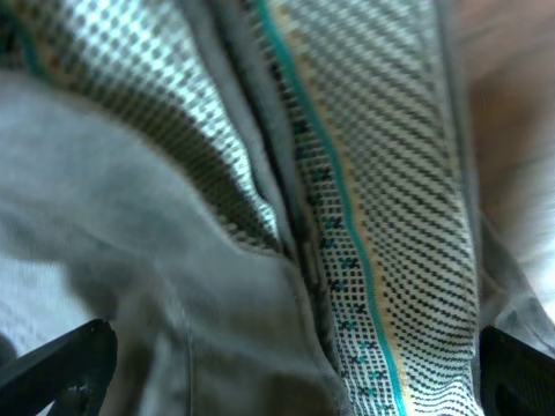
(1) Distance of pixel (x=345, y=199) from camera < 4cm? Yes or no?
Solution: no
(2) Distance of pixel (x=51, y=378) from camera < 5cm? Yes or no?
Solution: no
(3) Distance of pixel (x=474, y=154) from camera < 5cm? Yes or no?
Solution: no
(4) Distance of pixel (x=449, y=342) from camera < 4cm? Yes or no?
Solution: no
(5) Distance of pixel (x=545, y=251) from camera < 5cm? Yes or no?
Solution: no
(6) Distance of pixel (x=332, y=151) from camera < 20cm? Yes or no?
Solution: yes
